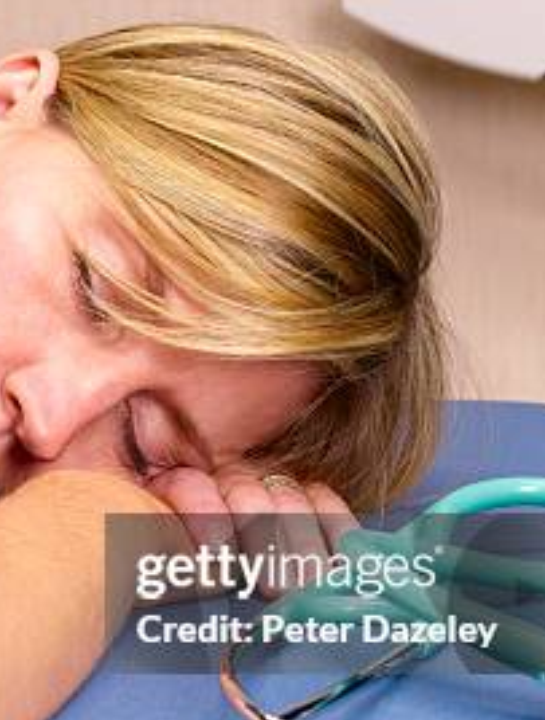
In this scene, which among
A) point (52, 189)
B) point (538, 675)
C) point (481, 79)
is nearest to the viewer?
point (538, 675)

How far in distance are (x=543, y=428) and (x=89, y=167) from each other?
0.44 meters

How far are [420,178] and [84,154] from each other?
0.19 metres

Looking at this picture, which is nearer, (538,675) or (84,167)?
(538,675)

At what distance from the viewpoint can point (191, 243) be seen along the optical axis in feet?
3.50

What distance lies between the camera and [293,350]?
3.55 feet

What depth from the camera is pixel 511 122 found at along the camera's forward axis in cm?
195

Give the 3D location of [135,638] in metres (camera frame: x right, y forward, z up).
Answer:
(-0.06, 0.99, -0.12)

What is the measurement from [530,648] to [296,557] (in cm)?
19

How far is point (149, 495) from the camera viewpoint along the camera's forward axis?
3.54 feet

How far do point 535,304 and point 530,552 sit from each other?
103cm

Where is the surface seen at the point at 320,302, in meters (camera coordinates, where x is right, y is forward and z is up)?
(0.02, 1.10, 0.03)

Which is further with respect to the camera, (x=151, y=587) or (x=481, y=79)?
(x=481, y=79)

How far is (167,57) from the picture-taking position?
3.96 feet

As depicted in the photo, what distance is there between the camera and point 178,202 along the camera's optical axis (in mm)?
1082

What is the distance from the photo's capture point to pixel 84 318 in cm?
107

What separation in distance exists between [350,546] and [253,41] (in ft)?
0.99

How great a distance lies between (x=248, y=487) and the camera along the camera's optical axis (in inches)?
44.8

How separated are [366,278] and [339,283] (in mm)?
24

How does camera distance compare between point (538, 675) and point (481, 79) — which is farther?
point (481, 79)

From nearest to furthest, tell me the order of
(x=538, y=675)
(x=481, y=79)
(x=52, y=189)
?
(x=538, y=675)
(x=52, y=189)
(x=481, y=79)

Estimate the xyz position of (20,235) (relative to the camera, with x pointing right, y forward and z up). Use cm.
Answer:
(-12, 109, 6)

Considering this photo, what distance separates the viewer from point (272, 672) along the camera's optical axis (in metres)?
0.95
